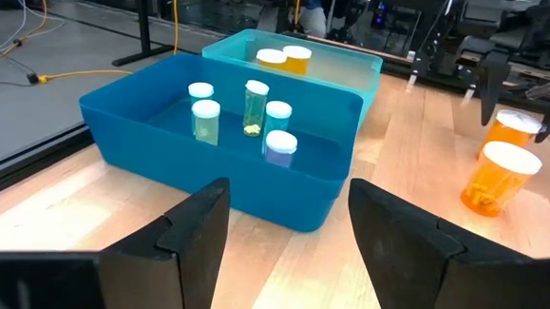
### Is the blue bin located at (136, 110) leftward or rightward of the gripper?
left

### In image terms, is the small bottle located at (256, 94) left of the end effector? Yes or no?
yes

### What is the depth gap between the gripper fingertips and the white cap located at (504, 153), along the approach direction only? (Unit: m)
0.175 m

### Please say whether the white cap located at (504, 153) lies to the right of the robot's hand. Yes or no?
yes

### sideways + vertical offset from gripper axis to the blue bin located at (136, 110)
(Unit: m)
left: 0.159 m and down: 0.034 m

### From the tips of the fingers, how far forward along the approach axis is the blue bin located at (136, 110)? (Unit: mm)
254 mm

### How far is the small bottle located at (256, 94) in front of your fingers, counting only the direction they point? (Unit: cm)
25.5 cm

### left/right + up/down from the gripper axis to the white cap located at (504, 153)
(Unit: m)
right: 0.222 m and down: 0.056 m

